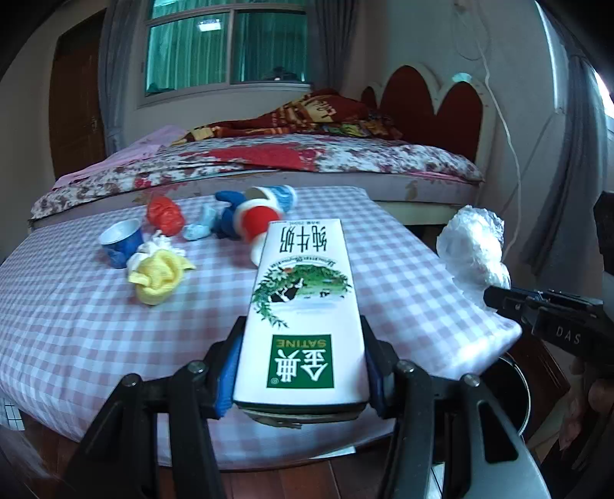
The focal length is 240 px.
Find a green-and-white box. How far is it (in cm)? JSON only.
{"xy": [301, 369], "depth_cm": 8.3}
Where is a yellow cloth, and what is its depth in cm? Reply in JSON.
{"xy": [158, 274], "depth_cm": 20.8}
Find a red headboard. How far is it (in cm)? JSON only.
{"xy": [448, 118], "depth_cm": 86.0}
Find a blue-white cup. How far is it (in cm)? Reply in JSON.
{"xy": [116, 245], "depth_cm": 26.3}
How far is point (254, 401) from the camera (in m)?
0.073
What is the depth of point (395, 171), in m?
0.686
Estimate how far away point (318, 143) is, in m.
0.793
